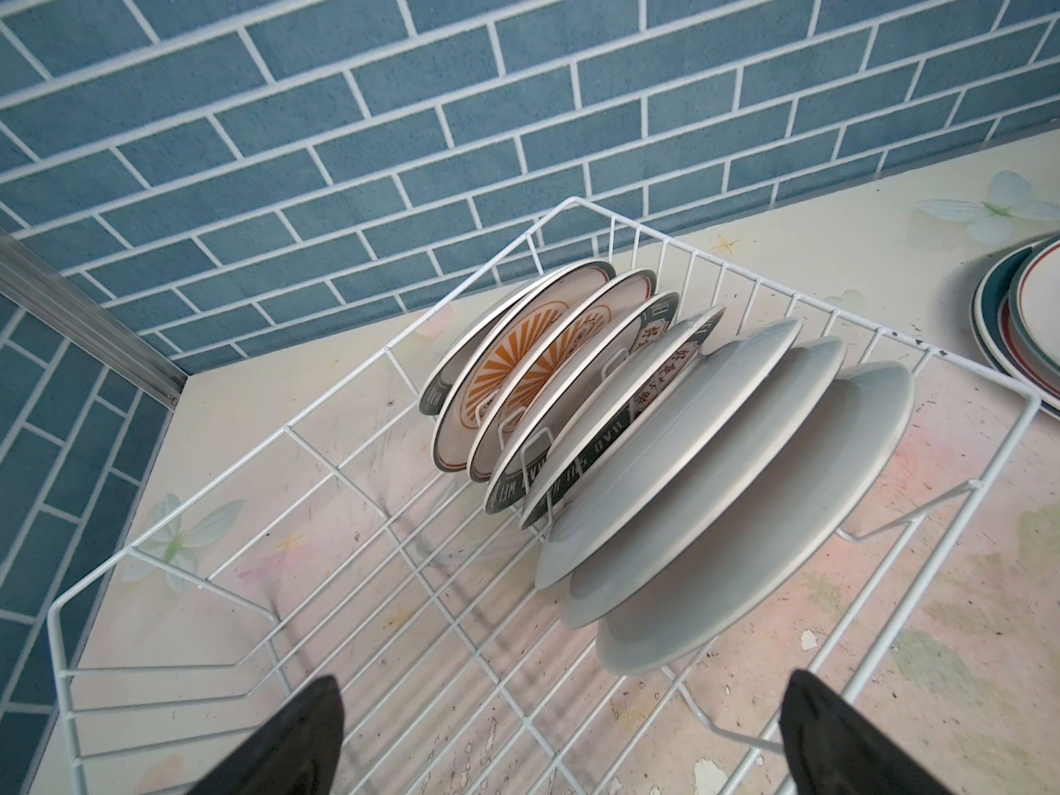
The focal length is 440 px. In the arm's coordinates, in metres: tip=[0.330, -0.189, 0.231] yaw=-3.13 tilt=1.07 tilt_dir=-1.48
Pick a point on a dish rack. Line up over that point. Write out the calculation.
Dish rack: pixel (432, 627)
Spot straight below the gripper: (607, 738)
Gap right in the image ≈ -0.125 m
Gap up in the image ≈ 0.067 m
Image right, in the arm's axes = (cos(yaw), sin(yaw)) = (cos(-3.13), sin(-3.13)) = (-1.000, -0.012)
Image up, in the arm's axes = (-sin(yaw), cos(yaw)) = (0.012, -1.000)
Move = gap right × image right + gap up × image up = -0.125 × (-1.000, -0.012) + 0.067 × (0.012, -1.000) = (0.126, -0.066) m
New position = tip + move = (0.330, -0.189) + (0.126, -0.066) = (0.456, -0.255) m
Length of the move = √(0.126² + (-0.066)²) = 0.142 m
Lined up before the move (within 0.02 m)? 0.142 ≥ 0.02, so no
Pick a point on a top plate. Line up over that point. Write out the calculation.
Top plate: pixel (573, 283)
Spot straight below the gripper: (607, 738)
Gap right in the image ≈ 0.003 m
Gap up in the image ≈ 0.206 m
Image right, in the arm's axes = (cos(yaw), sin(yaw)) = (cos(-3.13), sin(-3.13)) = (-1.000, -0.012)
Image up, in the arm's axes = (-sin(yaw), cos(yaw)) = (0.012, -1.000)
Move = gap right × image right + gap up × image up = 0.003 × (-1.000, -0.012) + 0.206 × (0.012, -1.000) = (-0.001, -0.206) m
New position = tip + move = (0.330, -0.189) + (-0.001, -0.206) = (0.329, -0.395) m
Length of the move = √((-0.001)² + (-0.206)²) = 0.206 m
Lined up before the move (within 0.02 m)? 0.206 ≥ 0.02, so no
